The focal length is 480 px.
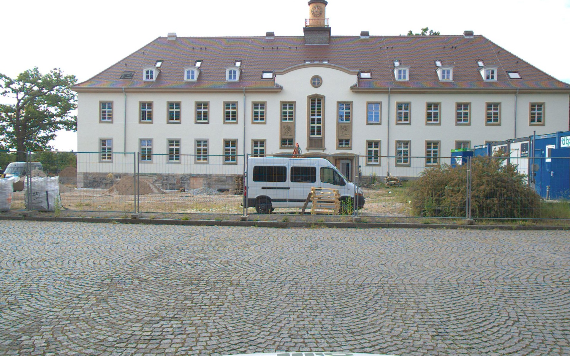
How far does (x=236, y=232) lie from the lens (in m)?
12.5

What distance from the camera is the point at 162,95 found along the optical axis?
49986mm

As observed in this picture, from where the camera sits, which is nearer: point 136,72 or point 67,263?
point 67,263

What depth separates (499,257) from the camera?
8784mm

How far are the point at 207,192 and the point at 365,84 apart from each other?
1974 cm

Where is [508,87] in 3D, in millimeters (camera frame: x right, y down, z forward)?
(21617, -8290, 47449)

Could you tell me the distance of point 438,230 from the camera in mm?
13644

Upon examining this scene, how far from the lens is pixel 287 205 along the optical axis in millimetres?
20724

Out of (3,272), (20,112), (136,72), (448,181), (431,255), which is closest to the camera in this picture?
(3,272)

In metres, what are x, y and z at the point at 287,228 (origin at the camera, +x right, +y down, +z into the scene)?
(-0.07, 1.50, 14.09)

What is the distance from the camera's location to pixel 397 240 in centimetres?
1093

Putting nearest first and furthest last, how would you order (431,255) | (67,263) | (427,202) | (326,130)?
(67,263)
(431,255)
(427,202)
(326,130)

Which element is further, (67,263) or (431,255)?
(431,255)

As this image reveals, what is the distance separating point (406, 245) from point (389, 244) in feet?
1.22

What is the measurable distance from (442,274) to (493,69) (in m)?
47.1

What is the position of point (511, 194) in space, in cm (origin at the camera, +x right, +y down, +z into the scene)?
(724, 59, 1562)

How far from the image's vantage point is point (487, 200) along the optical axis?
15630 millimetres

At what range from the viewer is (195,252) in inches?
354

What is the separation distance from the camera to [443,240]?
10946 mm

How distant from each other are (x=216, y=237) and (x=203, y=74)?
140 ft

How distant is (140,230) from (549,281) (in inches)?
368

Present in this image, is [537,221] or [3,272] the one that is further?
[537,221]

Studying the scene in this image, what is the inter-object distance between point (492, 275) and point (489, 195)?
9596 mm
